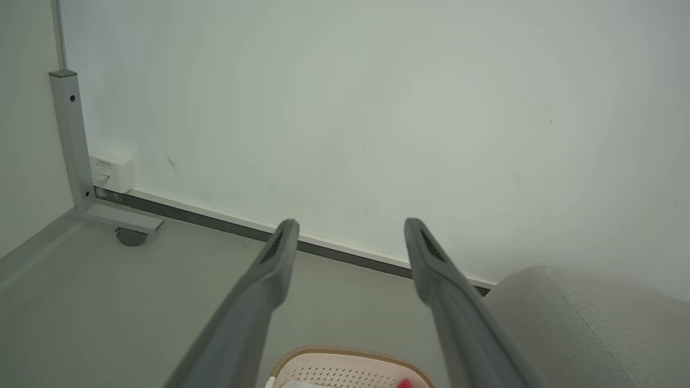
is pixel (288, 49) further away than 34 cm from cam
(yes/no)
Yes
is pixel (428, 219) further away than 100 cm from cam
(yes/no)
No
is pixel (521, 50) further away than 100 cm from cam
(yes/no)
No
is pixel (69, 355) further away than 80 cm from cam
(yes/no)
No
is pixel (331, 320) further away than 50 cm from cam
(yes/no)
Yes
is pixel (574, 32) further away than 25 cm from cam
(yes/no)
Yes
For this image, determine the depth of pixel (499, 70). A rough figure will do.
57 cm
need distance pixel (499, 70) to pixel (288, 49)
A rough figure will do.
46 cm
